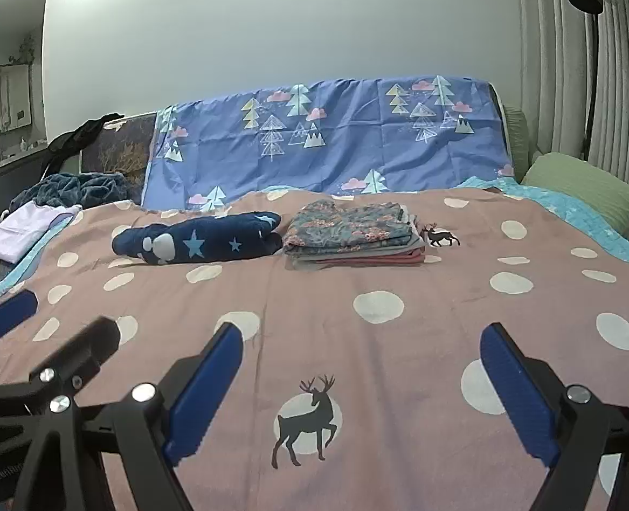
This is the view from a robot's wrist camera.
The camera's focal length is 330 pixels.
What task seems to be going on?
Folding and tidying laundry
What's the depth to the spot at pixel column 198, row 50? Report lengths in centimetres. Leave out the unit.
128
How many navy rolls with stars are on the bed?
One
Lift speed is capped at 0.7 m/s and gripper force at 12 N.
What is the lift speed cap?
0.7 m/s
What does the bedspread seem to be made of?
Woven fabric
